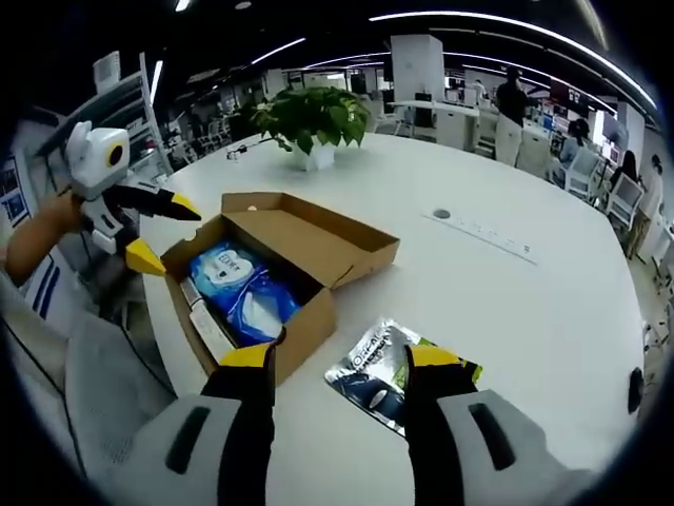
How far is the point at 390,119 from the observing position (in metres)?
3.684

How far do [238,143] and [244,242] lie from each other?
4.738ft

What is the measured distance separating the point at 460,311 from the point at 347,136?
23.45 inches

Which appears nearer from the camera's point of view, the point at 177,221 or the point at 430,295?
the point at 430,295

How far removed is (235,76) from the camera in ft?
14.016

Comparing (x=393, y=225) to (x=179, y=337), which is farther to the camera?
(x=393, y=225)

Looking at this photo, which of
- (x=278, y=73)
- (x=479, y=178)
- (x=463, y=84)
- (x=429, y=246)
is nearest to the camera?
(x=429, y=246)

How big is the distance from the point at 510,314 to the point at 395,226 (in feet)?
0.915

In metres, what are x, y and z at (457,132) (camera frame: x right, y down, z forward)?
(1.571, -1.544, 2.322)

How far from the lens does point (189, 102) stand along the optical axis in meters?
4.007

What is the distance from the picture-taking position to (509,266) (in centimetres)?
31.9

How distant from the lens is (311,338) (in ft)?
0.791

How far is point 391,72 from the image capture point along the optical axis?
417.0 centimetres

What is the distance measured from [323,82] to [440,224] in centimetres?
648.0

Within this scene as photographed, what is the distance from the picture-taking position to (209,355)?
0.664ft

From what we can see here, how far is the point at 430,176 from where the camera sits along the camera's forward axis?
0.605 m

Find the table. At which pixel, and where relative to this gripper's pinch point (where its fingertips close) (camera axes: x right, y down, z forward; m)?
(507, 306), offset (0.251, 0.033, 0.136)

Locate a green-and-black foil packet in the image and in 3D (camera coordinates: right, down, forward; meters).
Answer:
(396, 375), at (0.069, 0.150, 0.227)

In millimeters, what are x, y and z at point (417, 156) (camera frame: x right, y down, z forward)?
(299, -350, 748)
